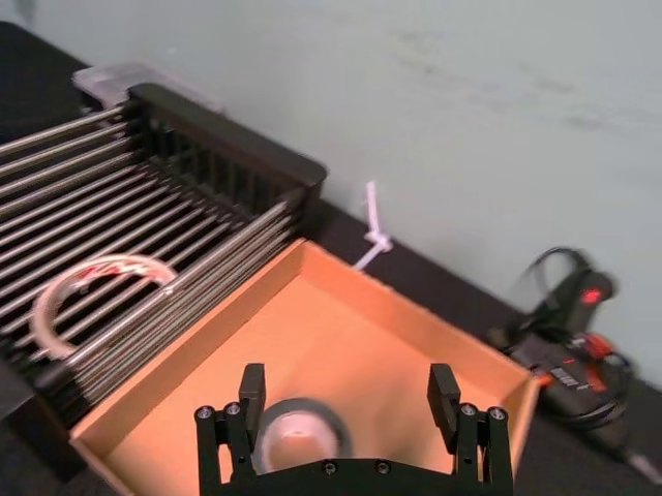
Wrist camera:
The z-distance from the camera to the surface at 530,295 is 36.2 centimeters.
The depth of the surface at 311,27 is 35.3 centimeters.
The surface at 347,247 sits 39.0 centimeters from the camera.
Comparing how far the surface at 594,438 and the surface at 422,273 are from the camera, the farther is the surface at 422,273.
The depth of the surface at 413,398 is 28.6 centimeters.
